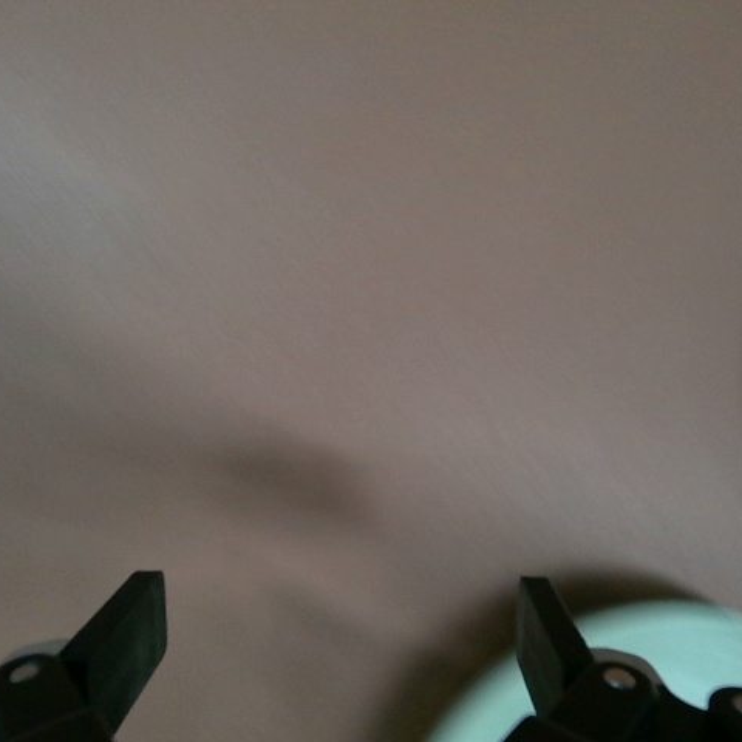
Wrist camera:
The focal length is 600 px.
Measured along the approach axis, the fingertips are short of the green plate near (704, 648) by 0.064 meters.
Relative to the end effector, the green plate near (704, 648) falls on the right.
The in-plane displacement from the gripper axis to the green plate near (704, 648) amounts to 0.137 meters to the right and 0.050 meters down.
